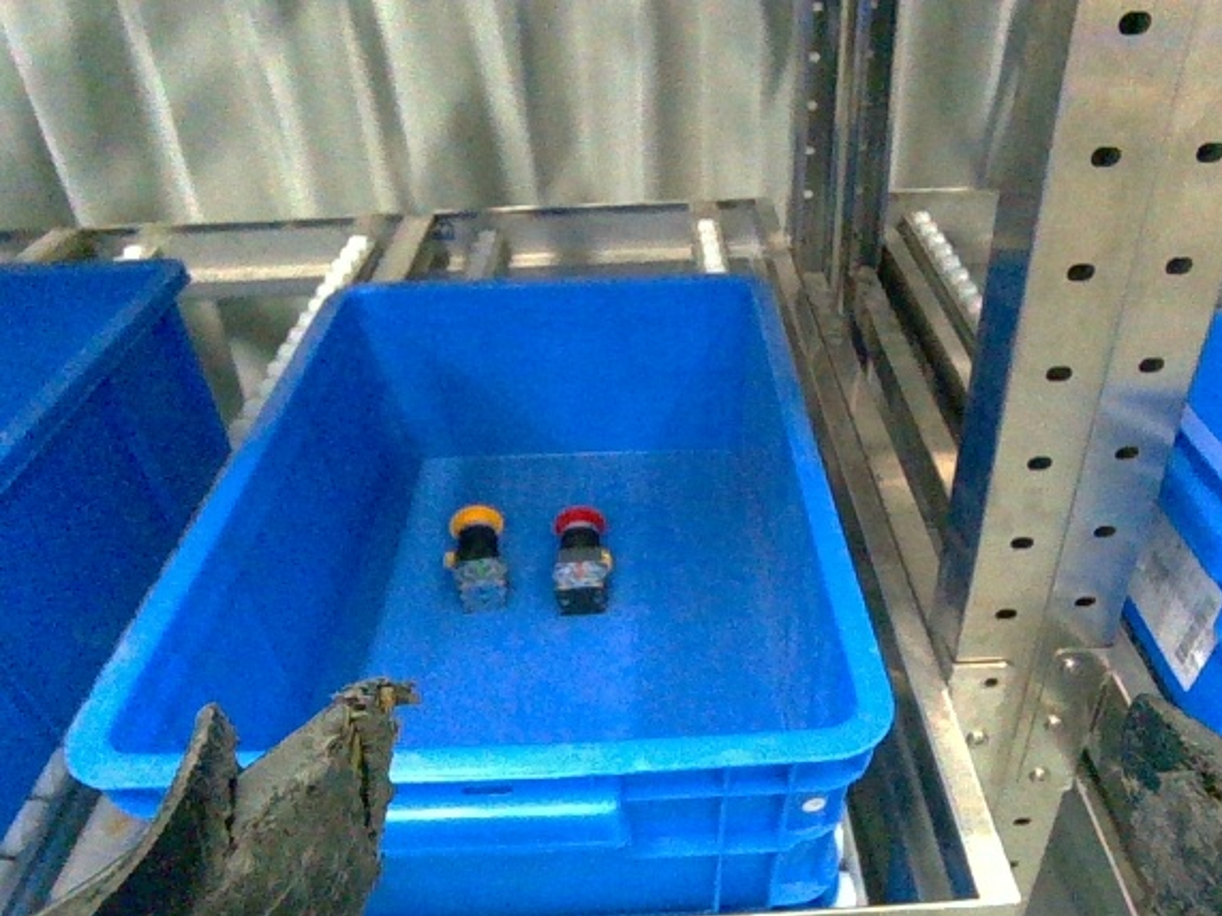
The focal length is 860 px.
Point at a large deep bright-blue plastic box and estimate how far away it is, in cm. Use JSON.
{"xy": [653, 754], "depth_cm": 32.4}
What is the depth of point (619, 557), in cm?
65.0
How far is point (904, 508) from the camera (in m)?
0.697
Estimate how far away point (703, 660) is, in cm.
55.2
